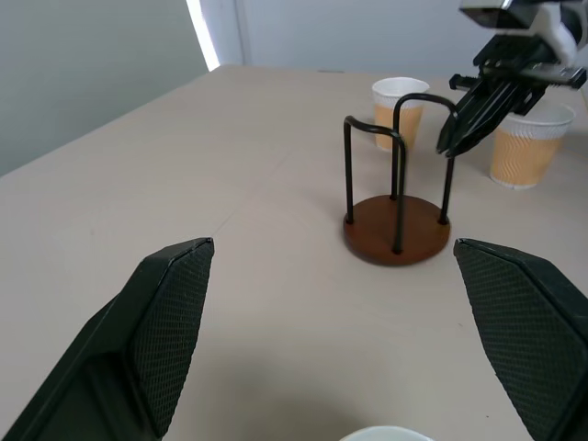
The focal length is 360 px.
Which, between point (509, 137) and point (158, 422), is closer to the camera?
point (158, 422)

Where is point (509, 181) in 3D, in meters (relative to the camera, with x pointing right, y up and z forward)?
(0.232, 0.044, 0.392)

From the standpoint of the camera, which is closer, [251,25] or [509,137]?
[509,137]

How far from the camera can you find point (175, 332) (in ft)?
0.24

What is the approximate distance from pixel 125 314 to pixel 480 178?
16.86 inches

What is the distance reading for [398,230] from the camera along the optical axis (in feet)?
1.01

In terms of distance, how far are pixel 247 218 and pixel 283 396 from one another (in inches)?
8.05

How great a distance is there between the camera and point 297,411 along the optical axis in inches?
8.87

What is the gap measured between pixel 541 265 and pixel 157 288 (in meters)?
0.08

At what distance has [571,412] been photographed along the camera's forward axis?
0.06m

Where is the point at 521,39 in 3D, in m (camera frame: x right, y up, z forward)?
(0.172, 0.139, 0.274)

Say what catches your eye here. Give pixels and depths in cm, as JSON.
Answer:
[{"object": "holder", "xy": [397, 231], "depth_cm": 31.0}]

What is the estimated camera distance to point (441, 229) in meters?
0.34

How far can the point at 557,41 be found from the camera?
26.1 centimetres

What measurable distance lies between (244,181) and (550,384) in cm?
41.3

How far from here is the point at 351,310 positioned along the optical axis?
0.28m

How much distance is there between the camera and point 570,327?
0.06m

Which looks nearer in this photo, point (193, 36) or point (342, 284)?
point (342, 284)
